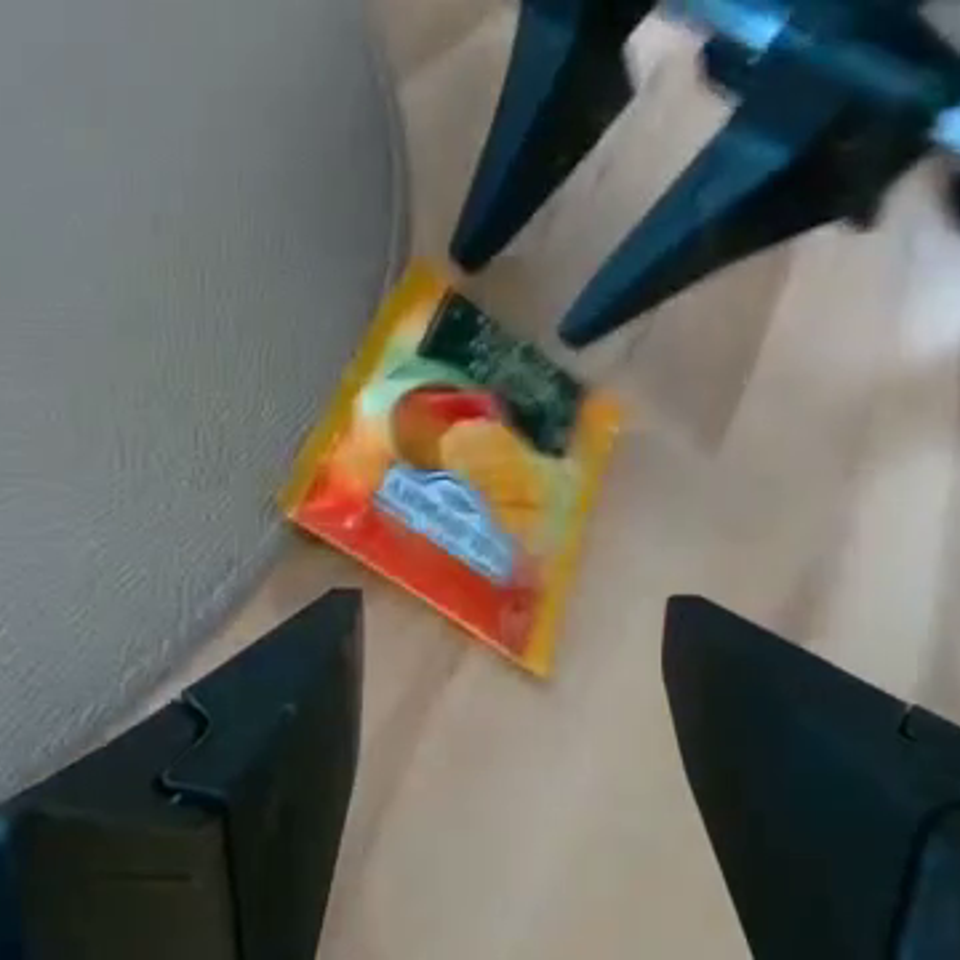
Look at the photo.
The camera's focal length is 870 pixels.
Give me the depth of the orange tea sachet at [452, 465].
A) 133 cm
B) 19 cm
C) 36 cm
D) 69 cm
Answer: B
How about the orange tea sachet at [452, 465], does it exceed 8 cm across?
A) No
B) Yes
Answer: A
